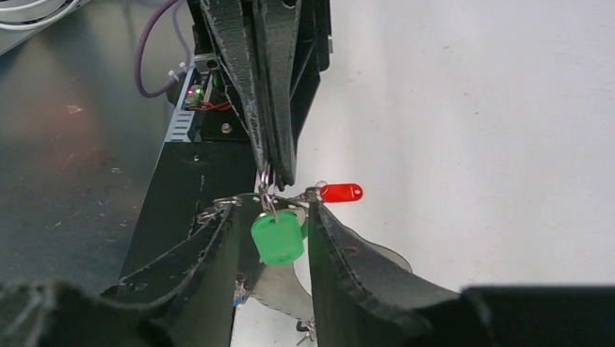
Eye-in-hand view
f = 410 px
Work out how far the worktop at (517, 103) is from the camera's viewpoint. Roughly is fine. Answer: 543 millimetres
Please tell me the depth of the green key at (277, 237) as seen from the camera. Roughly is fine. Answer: 181 millimetres
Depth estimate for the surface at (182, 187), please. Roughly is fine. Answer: 471 millimetres
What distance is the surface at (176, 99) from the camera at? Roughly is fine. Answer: 557 millimetres
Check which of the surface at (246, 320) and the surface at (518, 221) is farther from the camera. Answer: the surface at (518, 221)
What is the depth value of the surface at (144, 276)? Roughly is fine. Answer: 81 millimetres
